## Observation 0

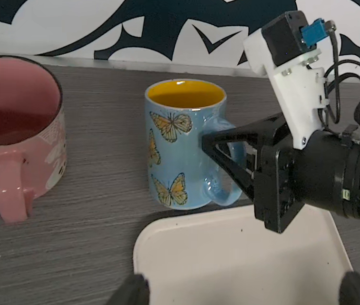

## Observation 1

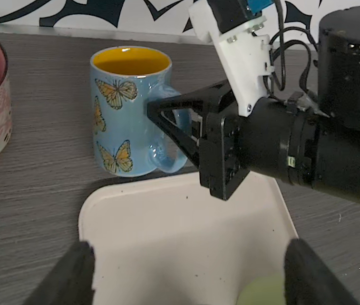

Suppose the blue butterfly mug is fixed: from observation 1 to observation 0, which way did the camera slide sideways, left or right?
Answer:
left
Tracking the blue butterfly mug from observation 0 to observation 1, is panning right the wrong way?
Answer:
yes
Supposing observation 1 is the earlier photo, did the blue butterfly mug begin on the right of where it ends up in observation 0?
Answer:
no
